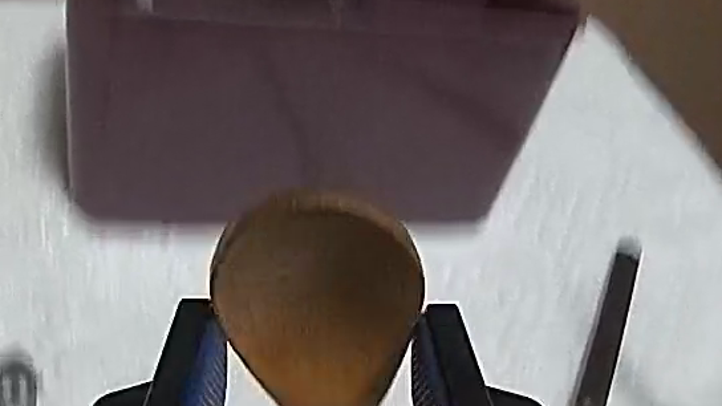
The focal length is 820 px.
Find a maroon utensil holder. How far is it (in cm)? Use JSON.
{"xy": [402, 93], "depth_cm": 28.8}
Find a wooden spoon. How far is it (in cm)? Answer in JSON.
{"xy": [313, 279], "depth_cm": 12.5}
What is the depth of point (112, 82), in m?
0.263
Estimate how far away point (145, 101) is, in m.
0.271
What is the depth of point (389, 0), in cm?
34.7
